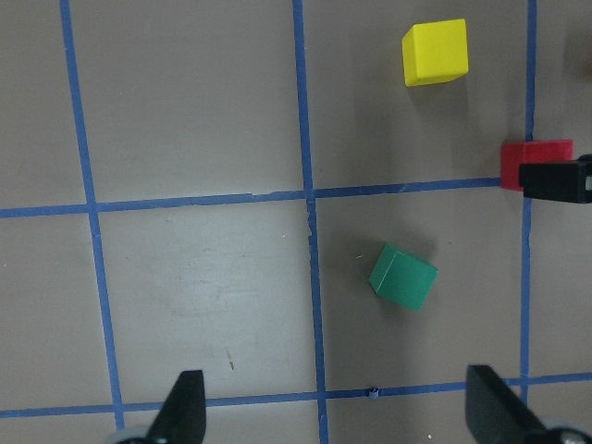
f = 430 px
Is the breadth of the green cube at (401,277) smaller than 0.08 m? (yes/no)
yes

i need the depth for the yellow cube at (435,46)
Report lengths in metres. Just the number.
0.406

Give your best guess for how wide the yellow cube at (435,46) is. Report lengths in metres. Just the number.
0.060

